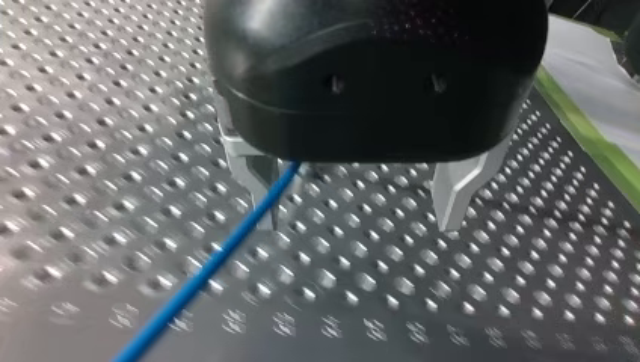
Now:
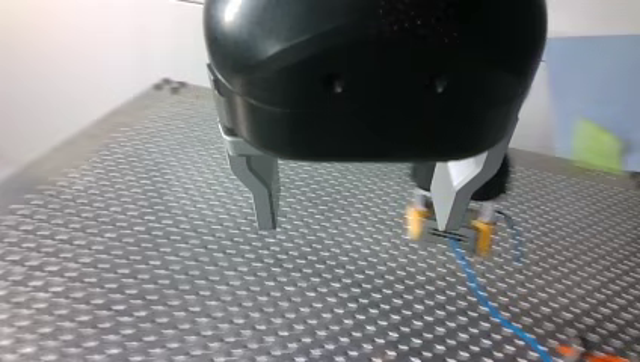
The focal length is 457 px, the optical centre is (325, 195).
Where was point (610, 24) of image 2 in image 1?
out of view
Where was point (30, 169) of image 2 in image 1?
out of view
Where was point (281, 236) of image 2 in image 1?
out of view
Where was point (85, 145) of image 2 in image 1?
out of view
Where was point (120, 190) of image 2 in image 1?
out of view
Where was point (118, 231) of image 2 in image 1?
out of view
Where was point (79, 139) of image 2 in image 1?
out of view
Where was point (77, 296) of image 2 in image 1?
out of view
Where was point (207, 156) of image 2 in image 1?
out of view
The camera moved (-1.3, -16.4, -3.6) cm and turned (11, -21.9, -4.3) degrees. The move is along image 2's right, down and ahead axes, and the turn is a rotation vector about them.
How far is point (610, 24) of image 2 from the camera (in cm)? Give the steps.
In image 1: out of view, so can't triangulate
Estimated depth ≈ 65.2 cm
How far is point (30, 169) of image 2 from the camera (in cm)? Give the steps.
In image 1: out of view, so can't triangulate
Estimated depth ≈ 54.4 cm
